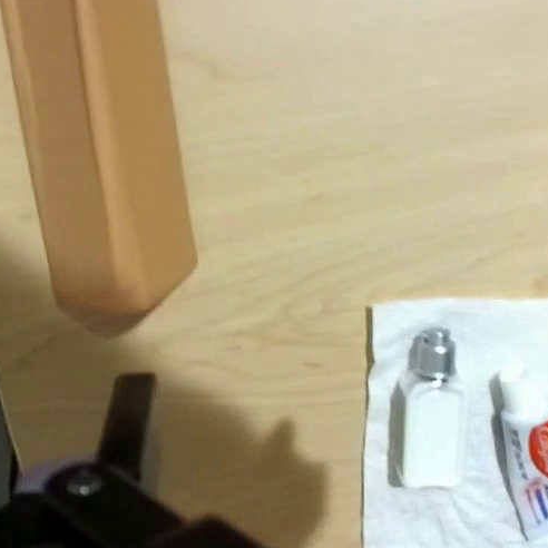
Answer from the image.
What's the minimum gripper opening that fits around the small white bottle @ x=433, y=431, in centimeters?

Close to 3.1 cm.

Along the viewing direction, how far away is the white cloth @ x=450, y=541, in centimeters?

I'd estimate 44.1 cm.

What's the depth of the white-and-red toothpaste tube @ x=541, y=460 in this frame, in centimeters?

Around 40.8 cm.

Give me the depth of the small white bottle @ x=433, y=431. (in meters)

It's roughly 0.418 m from the lens.

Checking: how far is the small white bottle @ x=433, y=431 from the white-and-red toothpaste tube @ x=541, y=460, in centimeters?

Somewhere around 5.4 cm.

